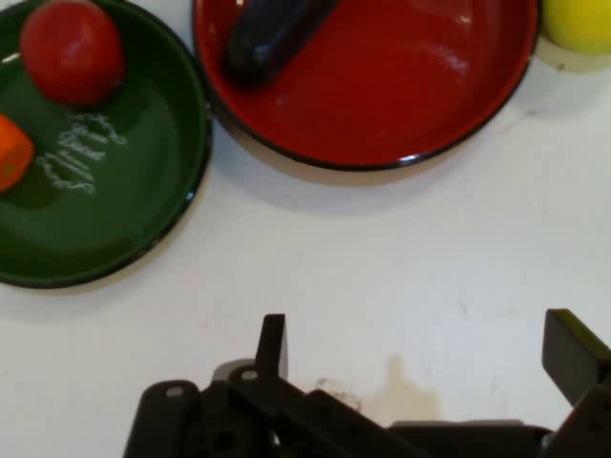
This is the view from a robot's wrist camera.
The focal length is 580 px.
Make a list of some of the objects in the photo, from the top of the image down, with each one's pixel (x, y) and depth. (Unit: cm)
1. red tomato: [72, 50]; 39.6 cm
2. red plate: [382, 84]; 43.1 cm
3. orange vegetable: [16, 149]; 41.0 cm
4. green plate: [103, 185]; 43.4 cm

